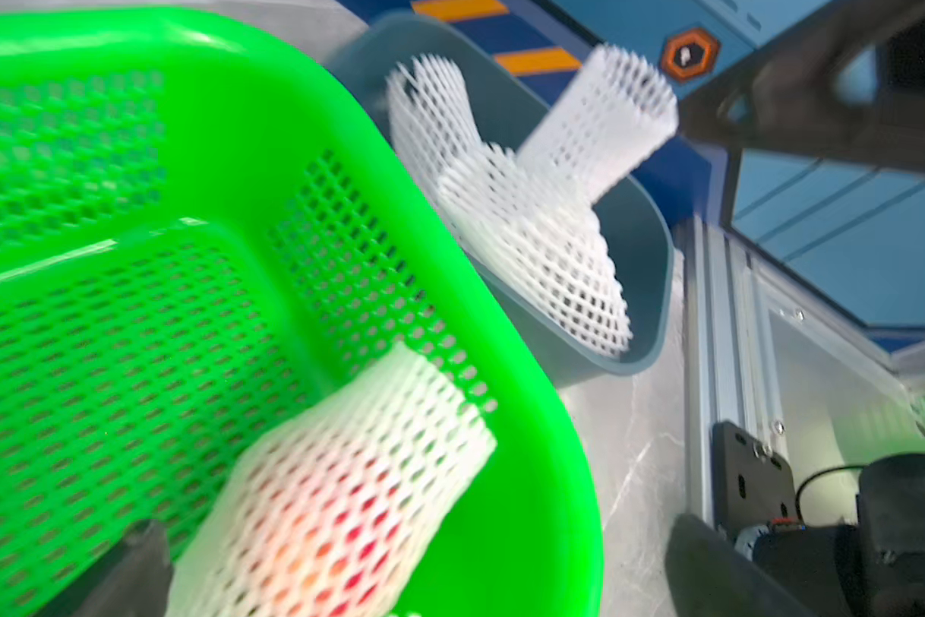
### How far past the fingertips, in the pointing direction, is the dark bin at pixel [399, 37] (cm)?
About 30.1 cm.

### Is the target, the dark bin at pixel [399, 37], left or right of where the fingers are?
Left.

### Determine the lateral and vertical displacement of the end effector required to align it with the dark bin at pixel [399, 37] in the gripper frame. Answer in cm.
Left: 1.4 cm and up: 5.6 cm.

